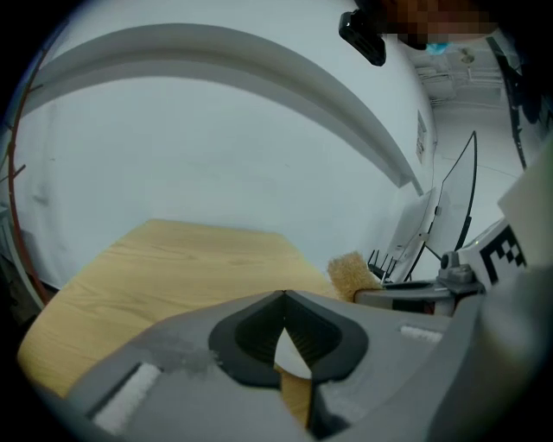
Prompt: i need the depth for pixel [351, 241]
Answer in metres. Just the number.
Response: 0.938

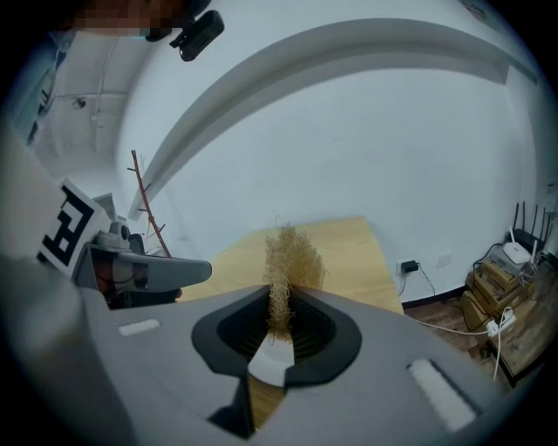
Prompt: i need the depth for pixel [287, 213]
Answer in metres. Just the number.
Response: 0.615

